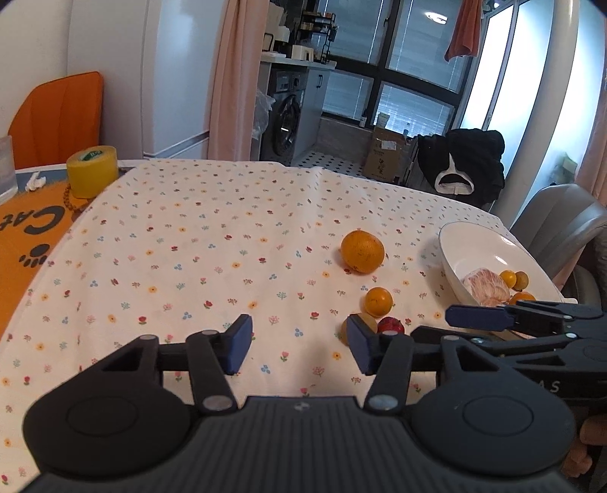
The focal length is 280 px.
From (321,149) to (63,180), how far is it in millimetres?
2661

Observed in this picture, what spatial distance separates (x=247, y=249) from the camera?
0.281 meters

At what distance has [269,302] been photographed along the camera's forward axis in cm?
23.0

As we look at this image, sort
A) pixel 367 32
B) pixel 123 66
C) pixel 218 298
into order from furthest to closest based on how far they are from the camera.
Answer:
pixel 367 32 → pixel 123 66 → pixel 218 298

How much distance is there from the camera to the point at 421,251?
0.335 meters

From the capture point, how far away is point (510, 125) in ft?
3.713

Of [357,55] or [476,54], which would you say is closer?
[476,54]

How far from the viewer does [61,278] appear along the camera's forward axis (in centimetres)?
18.9

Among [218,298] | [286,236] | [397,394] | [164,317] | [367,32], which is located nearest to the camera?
[397,394]

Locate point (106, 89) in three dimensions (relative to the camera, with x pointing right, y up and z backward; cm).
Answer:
(-64.8, 54.7, -65.3)

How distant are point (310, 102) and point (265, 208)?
2.106m

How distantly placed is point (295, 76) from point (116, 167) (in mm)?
1623

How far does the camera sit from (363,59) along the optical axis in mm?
2208

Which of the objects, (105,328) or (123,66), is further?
(123,66)

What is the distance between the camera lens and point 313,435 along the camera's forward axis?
4.9 cm

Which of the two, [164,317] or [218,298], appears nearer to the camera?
[164,317]

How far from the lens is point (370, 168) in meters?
2.423

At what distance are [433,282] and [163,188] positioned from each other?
353mm

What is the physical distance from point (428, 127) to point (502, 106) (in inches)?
45.89

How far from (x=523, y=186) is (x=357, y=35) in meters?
2.152

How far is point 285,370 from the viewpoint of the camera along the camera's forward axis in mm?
186

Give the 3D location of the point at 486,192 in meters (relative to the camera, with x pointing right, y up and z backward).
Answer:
(0.807, 0.266, -1.015)

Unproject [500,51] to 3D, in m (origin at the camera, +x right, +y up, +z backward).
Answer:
(1.421, 1.436, -1.220)
